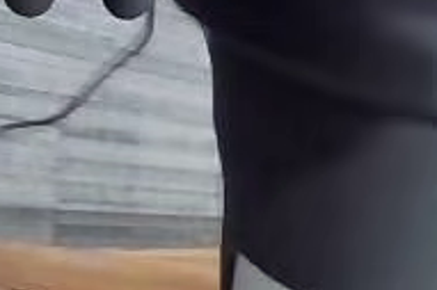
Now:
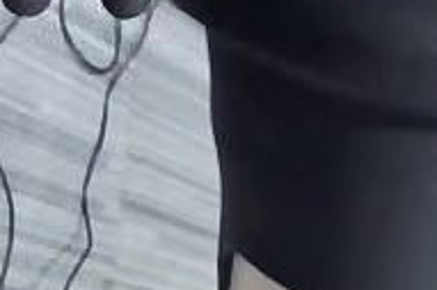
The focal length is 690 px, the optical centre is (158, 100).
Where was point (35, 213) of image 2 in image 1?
hidden
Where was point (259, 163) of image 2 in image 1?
on the gripper
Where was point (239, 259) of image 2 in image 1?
on the gripper
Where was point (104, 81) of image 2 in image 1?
out of view
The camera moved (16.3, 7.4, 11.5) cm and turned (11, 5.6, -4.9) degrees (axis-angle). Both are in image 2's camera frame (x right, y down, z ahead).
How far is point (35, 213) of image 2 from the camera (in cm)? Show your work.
Same point in image 1: hidden, so can't triangulate
Depth by eye ~ 82.7 cm
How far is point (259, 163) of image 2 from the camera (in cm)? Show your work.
Same point in image 1: it moves with the camera, so can't triangulate
Depth by eye ~ 6.7 cm
